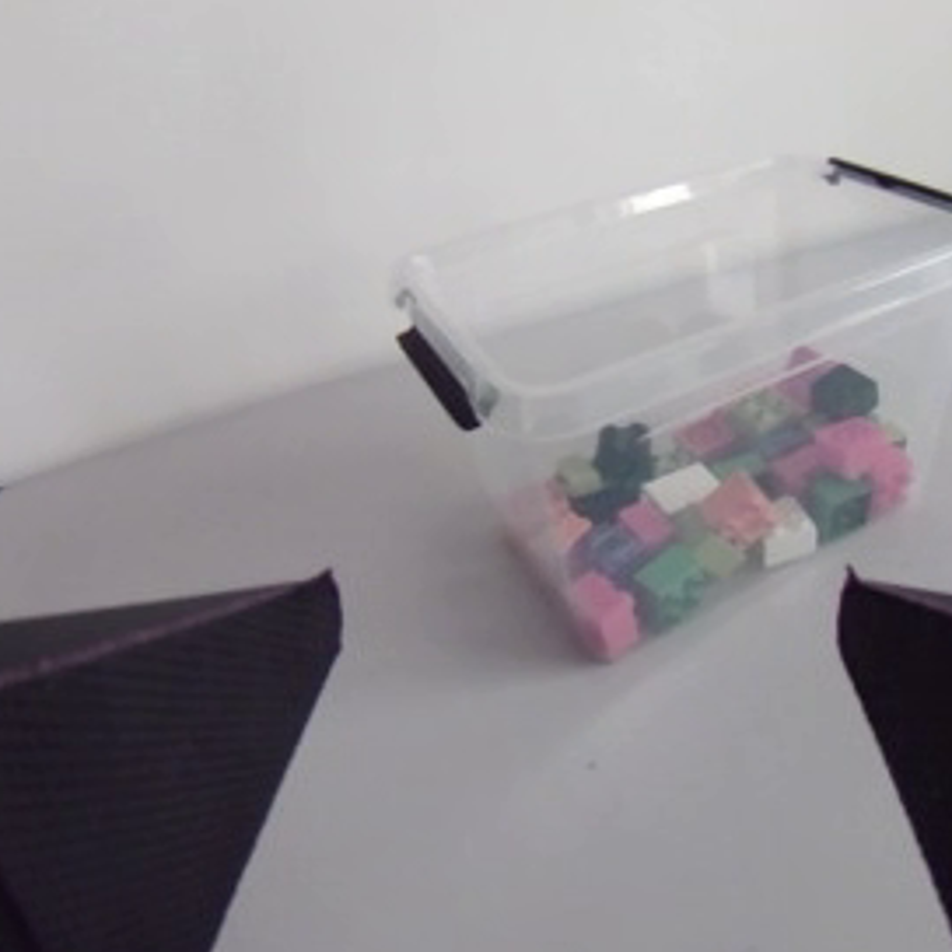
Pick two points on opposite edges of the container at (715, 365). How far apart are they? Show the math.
Physical size ≈ 22.9 cm
Opposite edges: (654, 191), (833, 539)
Apparent size = sqrt((833 - 654)^2 + (539 - 191)^2) = 391 px
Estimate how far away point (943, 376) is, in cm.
40.1
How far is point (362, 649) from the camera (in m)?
0.412
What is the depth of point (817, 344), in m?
0.330
